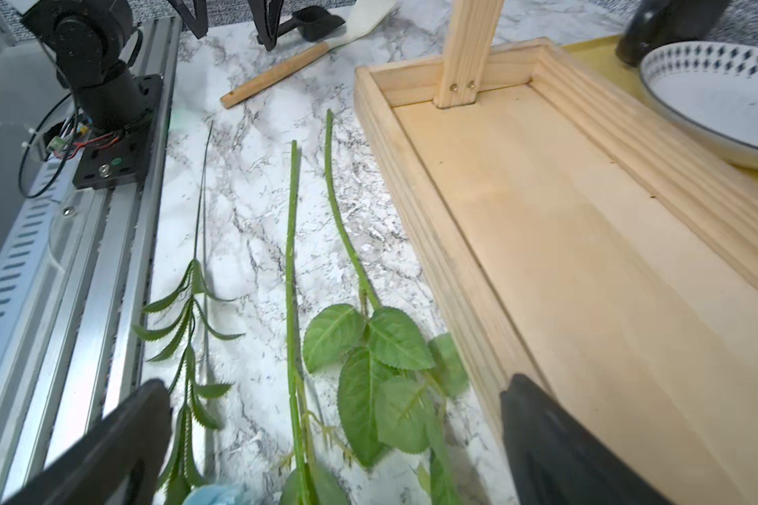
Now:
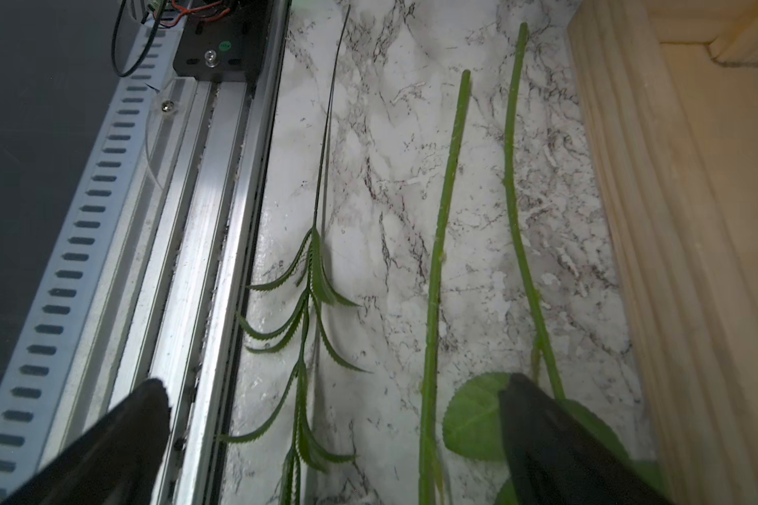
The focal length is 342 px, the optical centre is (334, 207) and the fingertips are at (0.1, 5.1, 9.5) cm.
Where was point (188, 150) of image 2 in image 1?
[88, 239]
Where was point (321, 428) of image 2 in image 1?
[214, 399]
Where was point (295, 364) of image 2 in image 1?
[183, 354]
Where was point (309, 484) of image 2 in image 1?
[207, 444]
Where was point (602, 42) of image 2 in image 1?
[364, 108]
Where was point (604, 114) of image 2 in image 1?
[376, 145]
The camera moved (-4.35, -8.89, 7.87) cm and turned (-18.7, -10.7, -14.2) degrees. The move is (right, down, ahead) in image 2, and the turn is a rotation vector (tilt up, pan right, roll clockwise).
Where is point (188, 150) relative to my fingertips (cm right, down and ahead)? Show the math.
Same point in image 1: (88, 239)
Lens distortion: small, but non-square pixels can throw off triangulation
Depth by eye ≈ 25.8 cm
Right of the camera ≈ -11.0 cm
Down from the camera ≈ -4.0 cm
From the fingertips = (right, down, depth) − fingertips = (-11.0, -4.0, 25.8) − (0.1, 5.1, 9.5) = (-11.1, -9.1, 16.3) cm
Between the fingers? no
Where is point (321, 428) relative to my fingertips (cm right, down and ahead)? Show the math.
Same point in image 1: (214, 399)
Lens distortion: small
Corrected for the turn = (214, 399) rotated by (18.7, 10.7, 14.2) degrees = (266, 244)
Parallax in y = 244 − 428 = -184 px
Pixels from centre = 244 − 207 = 37 px
Depth = (focal length × move down − pixels from centre × move ahead) / parallax = (342 × (-8.89) − 37 × 7.87) / (-184) = (-3040.38 − 291.19) / (-184) = -3331.57 / (-184) = 18.1 cm
Right of the camera ≈ -0.6 cm
Down from the camera ≈ 11.0 cm
From the fingertips = (right, down, depth) − fingertips = (-0.6, 11.0, 18.1) − (0.1, 5.1, 9.5) = (-0.7, 5.9, 8.6) cm
Between the fingers? no
